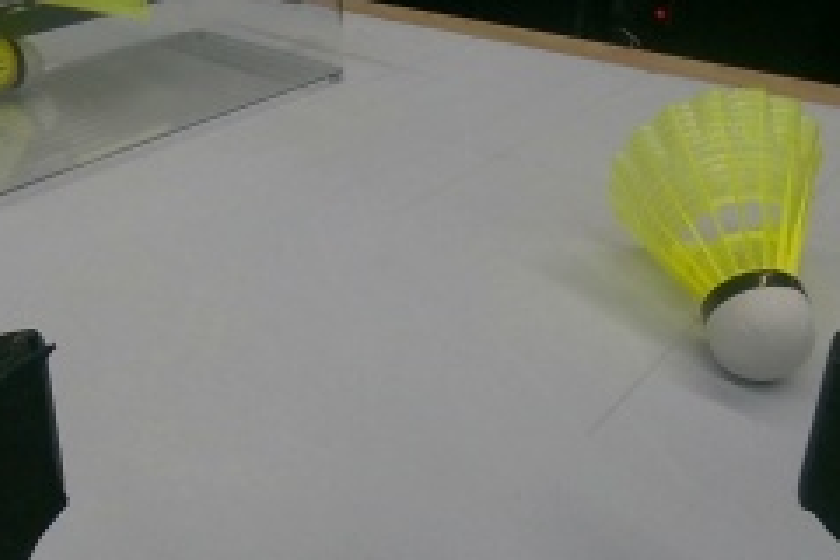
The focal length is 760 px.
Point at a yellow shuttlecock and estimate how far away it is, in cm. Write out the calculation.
Pixel: (719, 162)
Edge pixels: (626, 229), (801, 236)
Size in the image = √((801 - 626)² + (236 - 229)²) = 175 px
True size ≈ 5.1 cm
Depth = focal length · true size / size in the image = 760 · 5.1 / 175 = 22.1 cm
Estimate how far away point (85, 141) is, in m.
0.335
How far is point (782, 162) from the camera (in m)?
0.220
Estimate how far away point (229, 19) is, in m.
0.361
